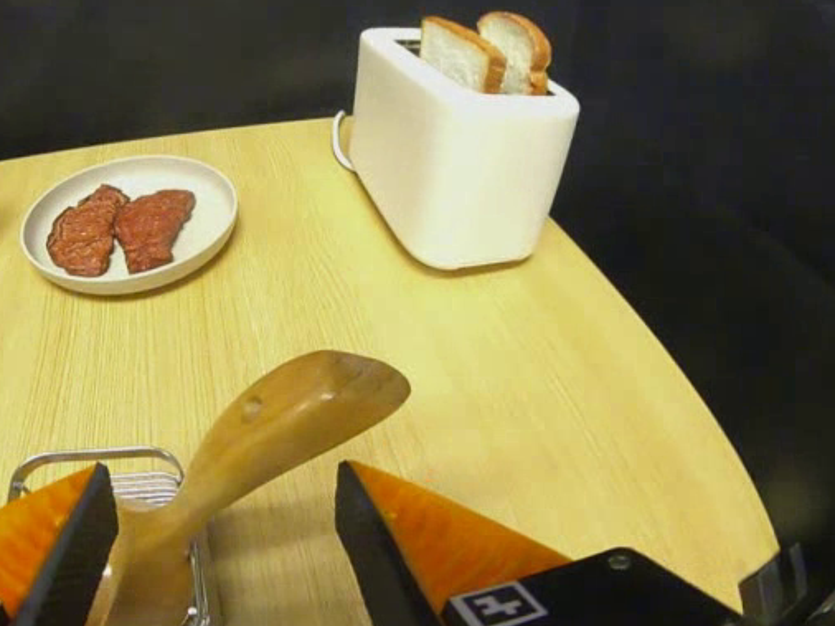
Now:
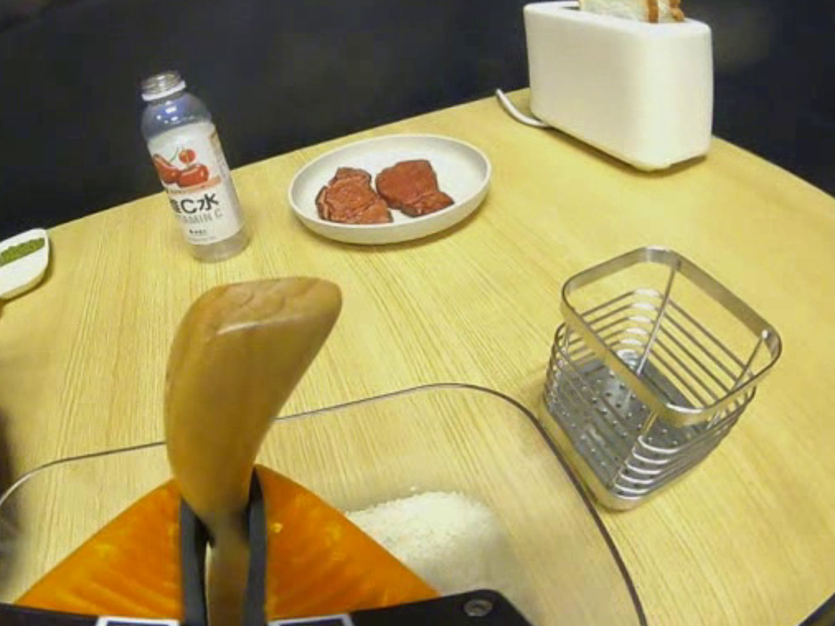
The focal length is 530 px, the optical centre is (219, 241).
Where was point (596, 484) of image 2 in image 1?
hidden
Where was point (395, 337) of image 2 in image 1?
[30, 400]
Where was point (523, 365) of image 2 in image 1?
hidden
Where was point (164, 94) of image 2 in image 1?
out of view
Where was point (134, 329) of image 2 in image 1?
out of view
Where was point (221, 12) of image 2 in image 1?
out of view
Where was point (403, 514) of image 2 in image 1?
out of view
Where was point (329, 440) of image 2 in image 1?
out of view
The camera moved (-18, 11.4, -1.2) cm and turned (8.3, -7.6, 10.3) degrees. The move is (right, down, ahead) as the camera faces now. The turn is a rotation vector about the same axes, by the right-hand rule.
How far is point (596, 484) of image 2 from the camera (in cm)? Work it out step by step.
Same point in image 1: hidden, so can't triangulate
Depth ≈ 17.5 cm
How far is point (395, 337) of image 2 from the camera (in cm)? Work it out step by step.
Same point in image 1: (30, 400)
Lens distortion: too large to triangulate
Depth ≈ 33.2 cm
